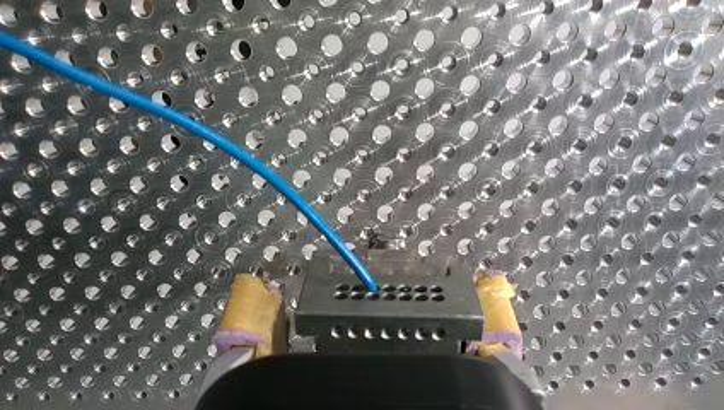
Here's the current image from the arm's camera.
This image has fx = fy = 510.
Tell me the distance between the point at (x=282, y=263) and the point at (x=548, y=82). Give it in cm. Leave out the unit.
15.7
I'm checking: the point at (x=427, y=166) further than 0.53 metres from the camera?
Nope.
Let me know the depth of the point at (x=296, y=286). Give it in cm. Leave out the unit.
27.8
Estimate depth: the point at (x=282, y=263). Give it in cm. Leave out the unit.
27.2
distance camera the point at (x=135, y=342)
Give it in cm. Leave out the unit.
29.4
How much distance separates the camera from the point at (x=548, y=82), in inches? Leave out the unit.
9.1
